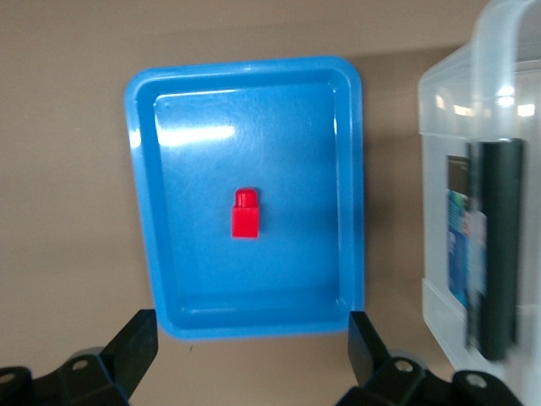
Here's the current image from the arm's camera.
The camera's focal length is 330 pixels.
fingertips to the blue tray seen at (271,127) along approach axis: 24.4 centimeters
